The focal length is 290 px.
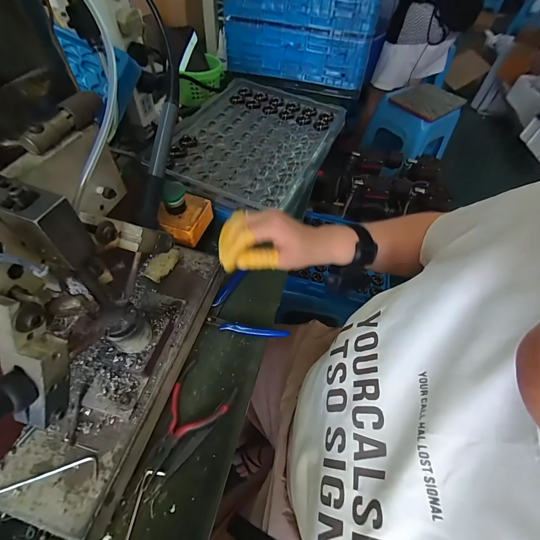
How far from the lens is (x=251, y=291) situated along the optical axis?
41.4cm

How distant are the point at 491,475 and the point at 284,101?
69.2cm

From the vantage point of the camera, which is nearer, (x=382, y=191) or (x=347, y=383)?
(x=347, y=383)

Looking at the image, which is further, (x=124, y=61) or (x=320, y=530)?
(x=124, y=61)

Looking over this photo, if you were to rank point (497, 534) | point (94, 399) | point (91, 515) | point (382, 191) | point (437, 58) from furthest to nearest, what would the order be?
point (437, 58) → point (382, 191) → point (94, 399) → point (91, 515) → point (497, 534)

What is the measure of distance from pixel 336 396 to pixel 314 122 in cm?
53.8

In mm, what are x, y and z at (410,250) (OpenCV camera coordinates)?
(196, -27, 404)

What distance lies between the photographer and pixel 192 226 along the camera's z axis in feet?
1.309

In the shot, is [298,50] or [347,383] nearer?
[347,383]

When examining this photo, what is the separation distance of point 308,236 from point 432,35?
4.975 ft

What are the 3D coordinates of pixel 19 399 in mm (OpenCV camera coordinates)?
(-146, 76, 168)

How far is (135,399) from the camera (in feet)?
0.901

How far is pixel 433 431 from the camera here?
0.655ft

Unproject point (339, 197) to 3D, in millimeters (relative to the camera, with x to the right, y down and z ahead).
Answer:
(255, -268, 1059)

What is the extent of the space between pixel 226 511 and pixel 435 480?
412 mm

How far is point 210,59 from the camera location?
711 mm

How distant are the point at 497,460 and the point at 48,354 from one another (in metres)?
0.272

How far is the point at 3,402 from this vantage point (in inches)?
6.40

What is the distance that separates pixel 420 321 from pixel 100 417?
1.000 feet

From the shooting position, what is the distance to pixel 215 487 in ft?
0.944

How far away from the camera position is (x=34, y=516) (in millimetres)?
233

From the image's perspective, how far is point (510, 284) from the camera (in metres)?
0.198

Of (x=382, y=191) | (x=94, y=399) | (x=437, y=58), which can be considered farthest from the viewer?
(x=437, y=58)
